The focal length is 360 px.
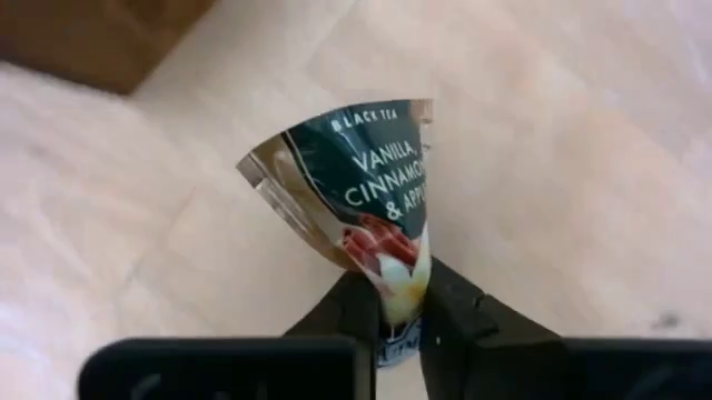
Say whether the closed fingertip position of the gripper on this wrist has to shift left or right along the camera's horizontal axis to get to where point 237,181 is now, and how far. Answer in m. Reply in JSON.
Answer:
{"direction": "left", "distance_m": 0.047}

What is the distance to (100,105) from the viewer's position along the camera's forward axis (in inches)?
4.33

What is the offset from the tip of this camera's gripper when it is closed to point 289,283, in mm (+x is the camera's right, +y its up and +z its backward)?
(-32, -7, -3)

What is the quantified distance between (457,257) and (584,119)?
0.05 m

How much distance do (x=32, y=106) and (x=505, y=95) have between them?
143mm

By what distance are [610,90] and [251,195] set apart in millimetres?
107

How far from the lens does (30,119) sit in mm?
112

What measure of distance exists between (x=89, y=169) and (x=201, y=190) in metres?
0.04

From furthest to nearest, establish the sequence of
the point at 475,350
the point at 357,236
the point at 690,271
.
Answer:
the point at 690,271 → the point at 357,236 → the point at 475,350

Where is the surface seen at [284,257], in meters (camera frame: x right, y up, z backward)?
(-0.023, -0.017, -0.111)

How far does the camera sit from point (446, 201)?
0.348ft

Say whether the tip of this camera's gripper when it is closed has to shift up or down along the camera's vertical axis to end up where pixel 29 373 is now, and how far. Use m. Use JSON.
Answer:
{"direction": "down", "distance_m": 0.040}

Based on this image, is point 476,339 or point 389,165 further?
point 389,165

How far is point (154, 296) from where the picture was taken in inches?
4.54

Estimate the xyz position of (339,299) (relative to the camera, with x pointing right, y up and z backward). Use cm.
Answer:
(-0.4, -2.0, -7.4)

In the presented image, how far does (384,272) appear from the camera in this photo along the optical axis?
81 mm

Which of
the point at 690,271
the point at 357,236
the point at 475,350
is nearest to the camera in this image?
the point at 475,350

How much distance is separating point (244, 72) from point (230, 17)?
0.055 feet

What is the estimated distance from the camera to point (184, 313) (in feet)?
0.38

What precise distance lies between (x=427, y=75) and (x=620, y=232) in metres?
0.07

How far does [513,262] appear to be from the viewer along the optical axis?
107 millimetres

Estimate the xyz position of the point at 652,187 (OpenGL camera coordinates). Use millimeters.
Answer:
(84, 4, -102)

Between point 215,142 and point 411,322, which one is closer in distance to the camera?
point 411,322

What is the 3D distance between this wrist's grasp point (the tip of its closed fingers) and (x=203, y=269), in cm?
6.0

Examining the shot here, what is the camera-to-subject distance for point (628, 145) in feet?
0.33

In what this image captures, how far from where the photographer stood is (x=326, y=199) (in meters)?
0.08
